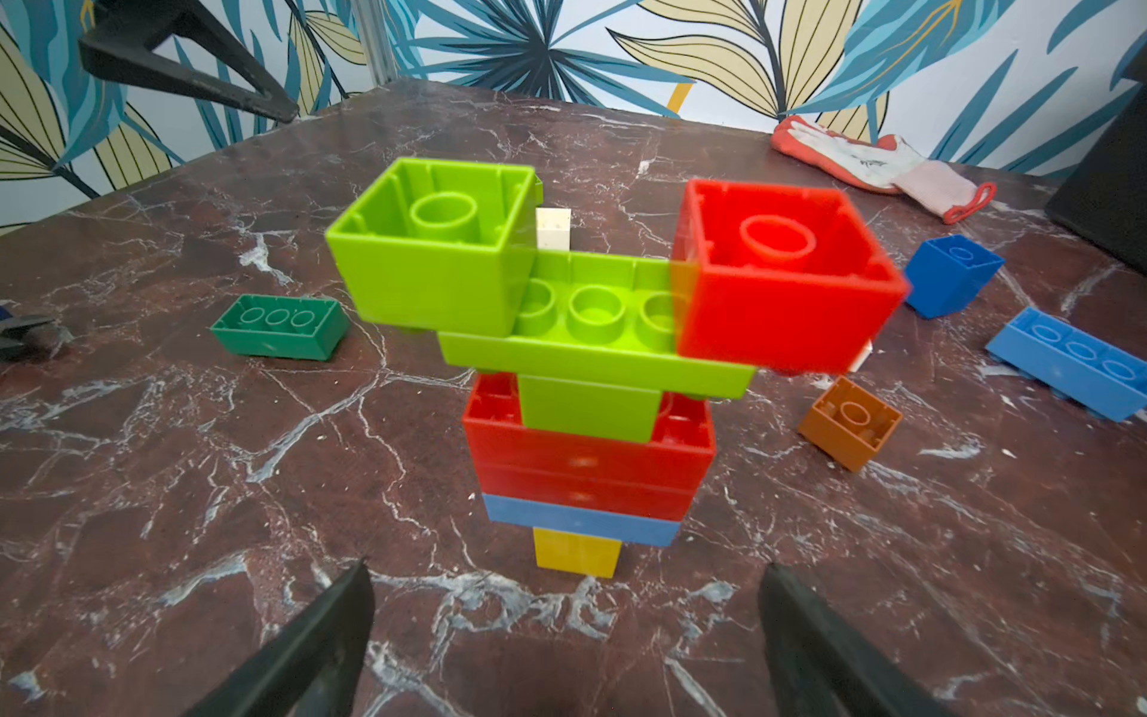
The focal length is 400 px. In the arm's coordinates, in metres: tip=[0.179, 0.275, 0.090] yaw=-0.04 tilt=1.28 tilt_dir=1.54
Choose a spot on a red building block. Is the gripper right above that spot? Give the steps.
Red building block: at (589, 458)
Where the gripper would land: (566, 666)
Gap right in the picture ≈ 0.006 m
Gap up in the picture ≈ 0.025 m
Picture right, in the arm's axes = (cos(yaw), sin(yaw)) = (cos(-0.04), sin(-0.04)) = (0.999, -0.040)
Picture up, in the arm's axes = (-sin(yaw), cos(yaw)) = (0.040, 0.999)
Move = gap right · picture right + gap up · picture up = 0.006 · (0.999, -0.040) + 0.025 · (0.040, 0.999) = (0.007, 0.025) m
Goal = tip + move = (0.179, 0.275) + (0.007, 0.025) = (0.186, 0.300) m
Length of the move = √(0.007² + 0.025²) = 0.026 m
Lined up (within 0.02 m)? 0.026 ≥ 0.02, so no
